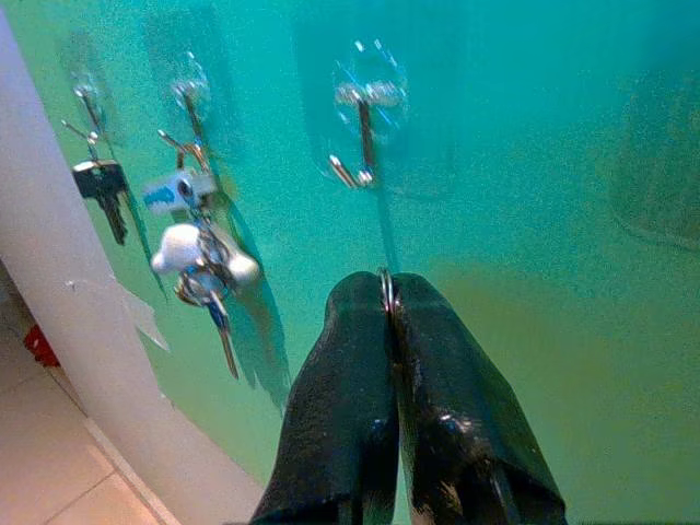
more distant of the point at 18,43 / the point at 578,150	The point at 18,43
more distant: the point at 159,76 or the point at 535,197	The point at 159,76
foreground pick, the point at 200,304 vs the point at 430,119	The point at 430,119
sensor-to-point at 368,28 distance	11.6 centimetres
